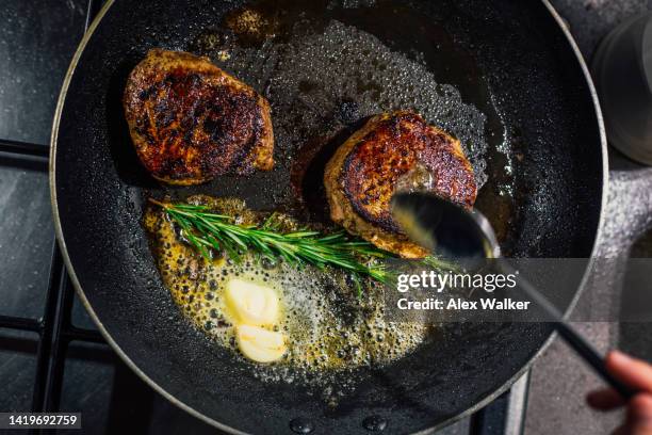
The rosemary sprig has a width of 0.02 metres.
